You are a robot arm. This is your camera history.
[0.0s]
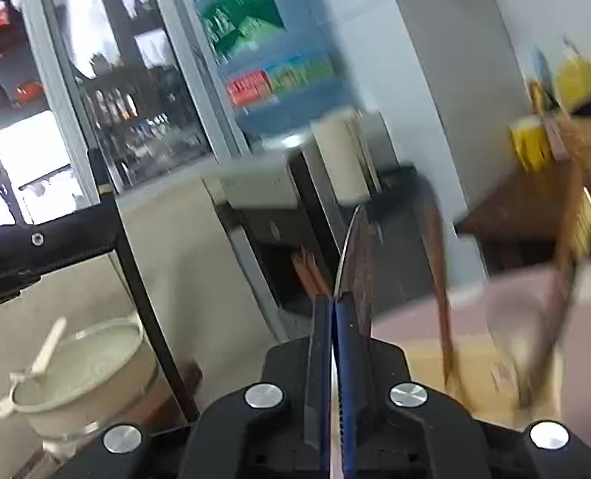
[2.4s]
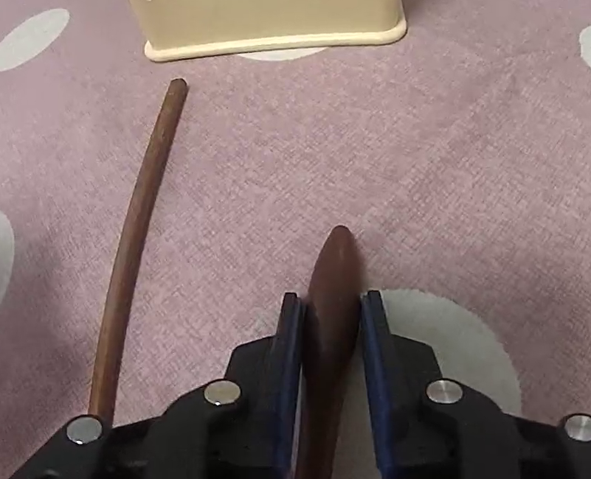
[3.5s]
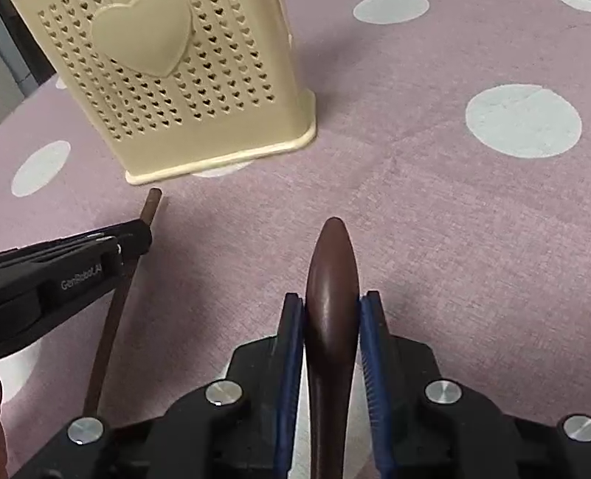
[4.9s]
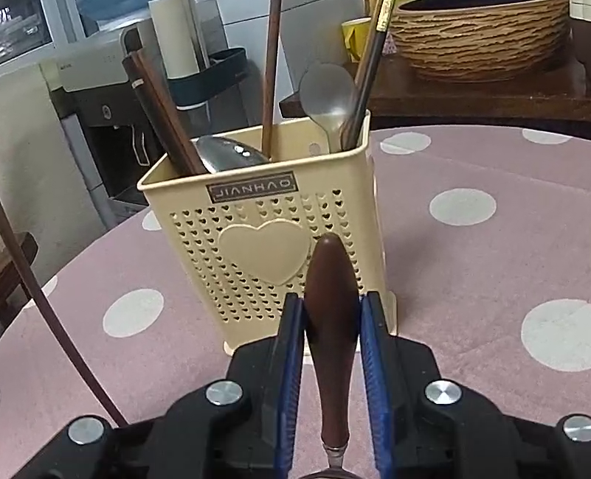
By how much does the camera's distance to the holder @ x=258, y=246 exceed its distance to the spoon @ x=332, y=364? The depth of the holder @ x=258, y=246 exceeds that of the spoon @ x=332, y=364 by 157 millimetres.
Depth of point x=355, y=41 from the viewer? The camera is separated from point x=355, y=41 by 1048 millimetres.
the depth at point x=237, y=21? From the lens, point x=237, y=21 is about 949 millimetres away.
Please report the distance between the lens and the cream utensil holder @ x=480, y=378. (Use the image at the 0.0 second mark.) From the lens, the cream utensil holder @ x=480, y=378 is about 263 millimetres away.
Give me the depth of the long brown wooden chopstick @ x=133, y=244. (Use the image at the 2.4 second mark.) The long brown wooden chopstick @ x=133, y=244 has a depth from the camera of 153 millimetres.
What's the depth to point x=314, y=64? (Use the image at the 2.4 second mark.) Point x=314, y=64 has a depth from the camera of 193 millimetres.
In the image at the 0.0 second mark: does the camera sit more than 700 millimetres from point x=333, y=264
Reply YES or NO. YES
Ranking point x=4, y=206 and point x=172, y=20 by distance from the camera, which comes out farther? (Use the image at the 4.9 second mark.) As for point x=4, y=206 and point x=172, y=20, the farther away is point x=4, y=206.
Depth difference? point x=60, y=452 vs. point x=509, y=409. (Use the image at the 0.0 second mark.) The front-to-back separation from point x=509, y=409 back to point x=60, y=452 is 358 millimetres.
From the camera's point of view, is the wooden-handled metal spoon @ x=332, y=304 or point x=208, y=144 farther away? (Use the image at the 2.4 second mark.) As for point x=208, y=144 and the wooden-handled metal spoon @ x=332, y=304, the farther away is point x=208, y=144.
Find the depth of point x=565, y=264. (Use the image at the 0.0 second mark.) Measured from the camera, point x=565, y=264 is 215 millimetres away.
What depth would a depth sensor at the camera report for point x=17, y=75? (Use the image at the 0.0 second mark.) Along the camera's viewing axis, point x=17, y=75 is 991 millimetres out.
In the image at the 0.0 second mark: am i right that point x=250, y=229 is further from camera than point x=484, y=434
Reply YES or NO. YES
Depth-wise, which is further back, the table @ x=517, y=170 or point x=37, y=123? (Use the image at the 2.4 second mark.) Depth comparison of the table @ x=517, y=170 and point x=37, y=123: the farther is point x=37, y=123.
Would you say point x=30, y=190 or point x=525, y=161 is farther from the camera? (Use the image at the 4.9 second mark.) Of point x=30, y=190 and point x=525, y=161, the one with the larger depth is point x=30, y=190.
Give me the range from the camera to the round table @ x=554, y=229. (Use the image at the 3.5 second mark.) By my estimate, the round table @ x=554, y=229 is 181 millimetres from the camera.
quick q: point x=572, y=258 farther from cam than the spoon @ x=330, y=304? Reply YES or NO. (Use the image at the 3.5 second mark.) YES
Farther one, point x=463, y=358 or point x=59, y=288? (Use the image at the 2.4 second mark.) Between point x=463, y=358 and point x=59, y=288, the greater distance from the camera belongs to point x=59, y=288.
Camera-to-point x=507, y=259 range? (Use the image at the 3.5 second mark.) In camera coordinates, point x=507, y=259 has a depth of 181 millimetres.
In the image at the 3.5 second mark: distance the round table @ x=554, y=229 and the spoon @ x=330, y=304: The 3D distance between the round table @ x=554, y=229 and the spoon @ x=330, y=304 comes to 125 millimetres.
